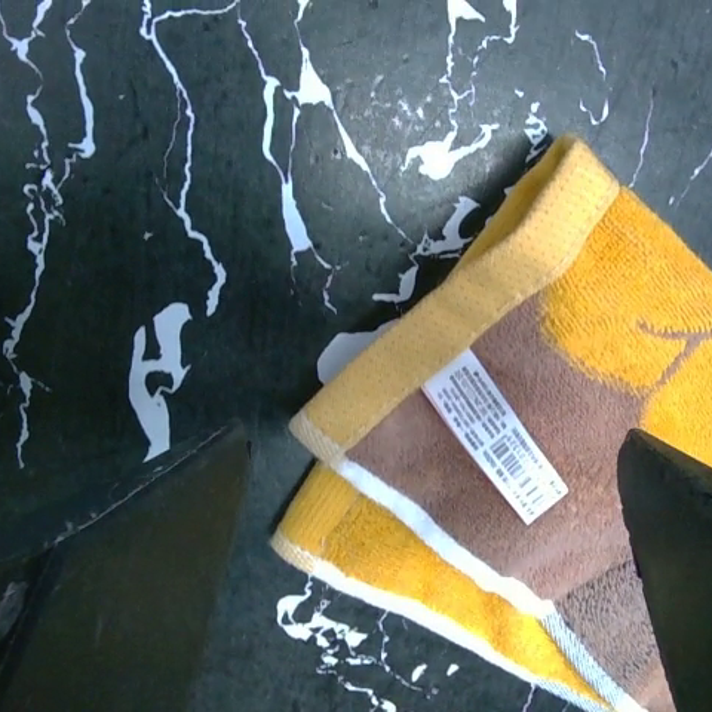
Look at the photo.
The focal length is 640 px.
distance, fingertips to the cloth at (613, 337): 5.7 cm
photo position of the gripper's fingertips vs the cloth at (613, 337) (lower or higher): lower
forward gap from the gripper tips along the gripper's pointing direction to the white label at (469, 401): 1.4 cm
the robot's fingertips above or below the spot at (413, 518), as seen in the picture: above
